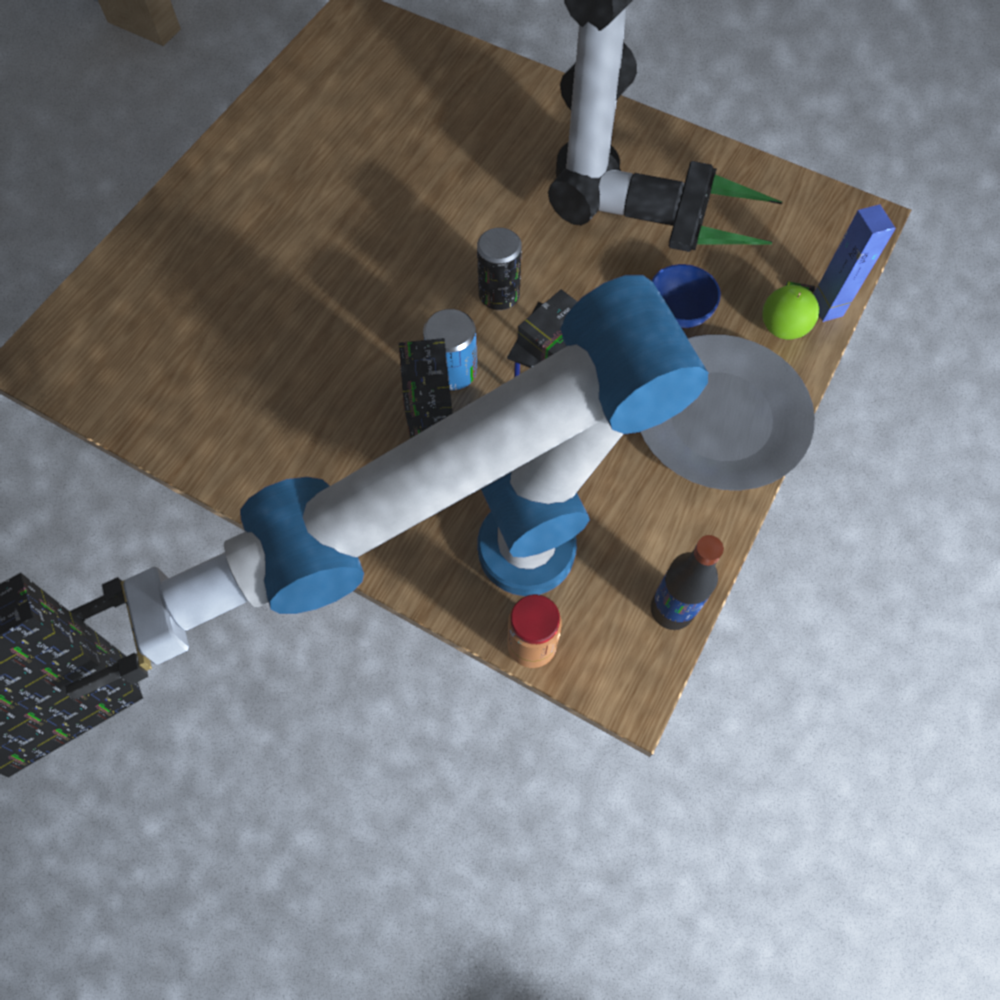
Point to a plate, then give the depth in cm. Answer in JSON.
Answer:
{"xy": [738, 419], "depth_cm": 129.5}

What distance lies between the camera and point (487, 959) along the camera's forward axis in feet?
5.296

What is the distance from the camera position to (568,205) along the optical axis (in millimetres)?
1362

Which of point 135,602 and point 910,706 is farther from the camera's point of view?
point 910,706

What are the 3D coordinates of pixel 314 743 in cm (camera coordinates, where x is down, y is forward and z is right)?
(49.5, 177.3, -37.7)

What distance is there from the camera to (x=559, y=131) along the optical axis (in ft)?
5.041

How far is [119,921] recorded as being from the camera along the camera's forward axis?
5.379ft

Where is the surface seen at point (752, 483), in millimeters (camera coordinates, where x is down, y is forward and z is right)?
(-23, 1234, 357)

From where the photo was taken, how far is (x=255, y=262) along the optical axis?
141.8cm

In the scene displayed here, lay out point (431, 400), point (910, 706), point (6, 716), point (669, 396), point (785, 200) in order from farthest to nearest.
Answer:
point (910, 706), point (785, 200), point (431, 400), point (6, 716), point (669, 396)

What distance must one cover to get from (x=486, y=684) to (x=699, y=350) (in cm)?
85.3

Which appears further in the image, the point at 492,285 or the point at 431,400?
the point at 492,285

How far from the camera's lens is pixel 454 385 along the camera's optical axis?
4.276 feet

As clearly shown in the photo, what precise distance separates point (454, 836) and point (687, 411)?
0.957 m

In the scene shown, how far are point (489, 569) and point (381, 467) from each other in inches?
13.00

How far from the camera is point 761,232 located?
1445 mm

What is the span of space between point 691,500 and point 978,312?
1.425m

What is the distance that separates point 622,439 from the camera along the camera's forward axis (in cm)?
128.6
